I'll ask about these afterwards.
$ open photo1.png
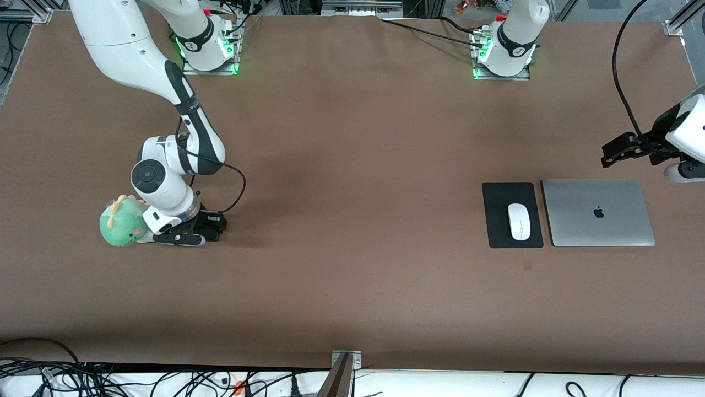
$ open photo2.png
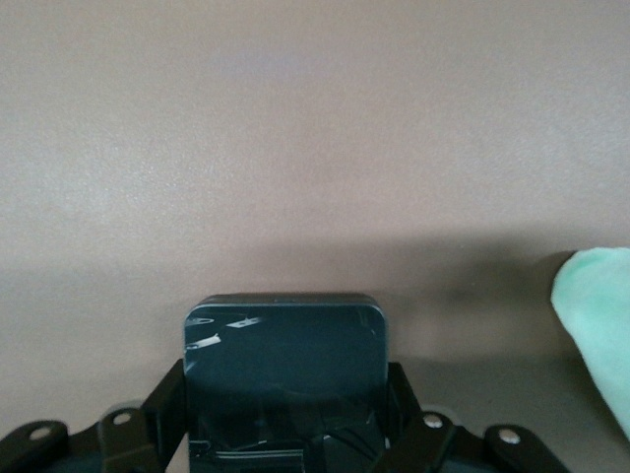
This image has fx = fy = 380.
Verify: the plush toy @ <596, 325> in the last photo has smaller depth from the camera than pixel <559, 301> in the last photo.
Yep.
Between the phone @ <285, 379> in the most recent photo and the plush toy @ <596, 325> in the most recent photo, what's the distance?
10.9 cm.
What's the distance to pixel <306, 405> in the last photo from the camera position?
13.5 cm.
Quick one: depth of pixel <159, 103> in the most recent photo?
15.4 cm.
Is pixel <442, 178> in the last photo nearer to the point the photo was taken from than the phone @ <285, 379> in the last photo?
Nope.
